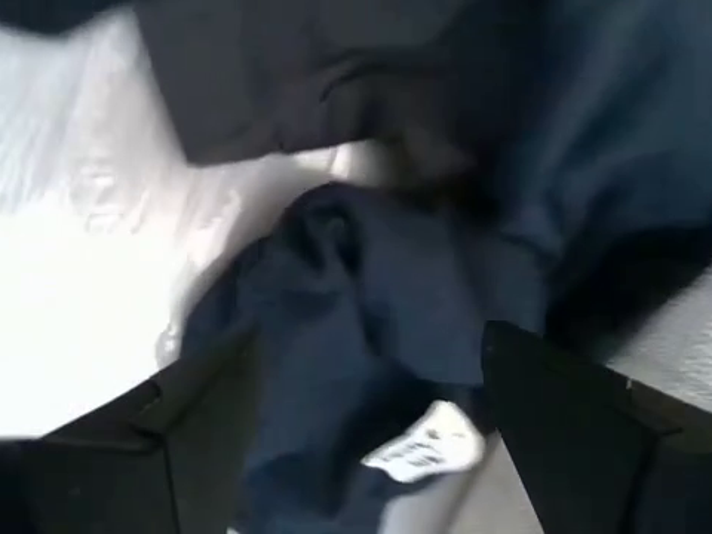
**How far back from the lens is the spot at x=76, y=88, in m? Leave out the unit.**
0.171

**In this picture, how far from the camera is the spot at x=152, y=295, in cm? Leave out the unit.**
20.1

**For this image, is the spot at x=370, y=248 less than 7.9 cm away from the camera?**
No

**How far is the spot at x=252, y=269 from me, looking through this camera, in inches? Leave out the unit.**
7.7

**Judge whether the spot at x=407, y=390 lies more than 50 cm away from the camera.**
No

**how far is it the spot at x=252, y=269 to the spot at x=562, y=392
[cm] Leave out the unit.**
14.1

